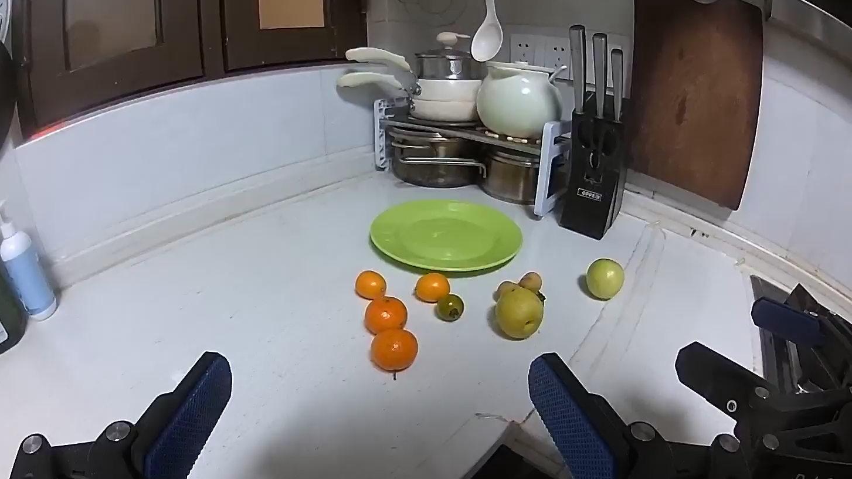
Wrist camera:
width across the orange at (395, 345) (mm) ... 41
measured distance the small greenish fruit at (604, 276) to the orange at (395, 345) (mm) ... 267
